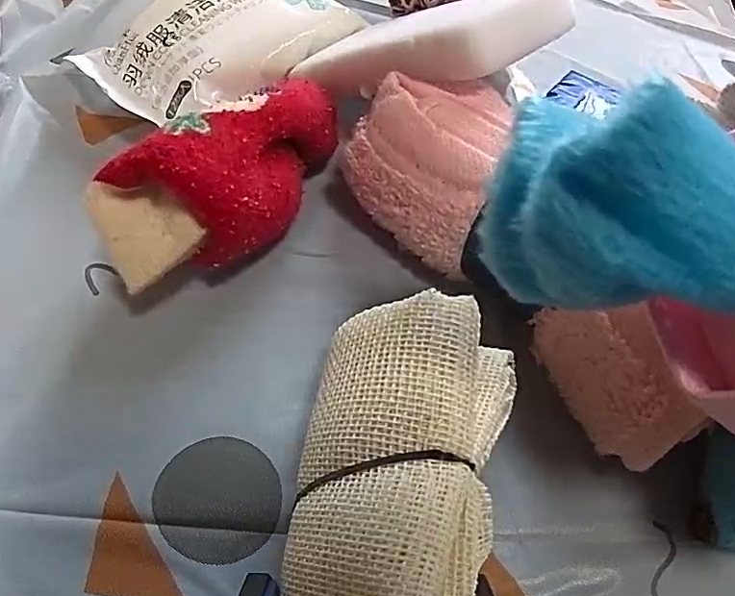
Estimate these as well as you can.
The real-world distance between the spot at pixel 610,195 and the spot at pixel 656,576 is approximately 10.4 cm.
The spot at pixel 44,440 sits 13.5 cm from the camera.
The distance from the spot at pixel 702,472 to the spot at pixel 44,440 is 17.6 cm.
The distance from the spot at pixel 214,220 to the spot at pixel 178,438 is 5.6 cm.
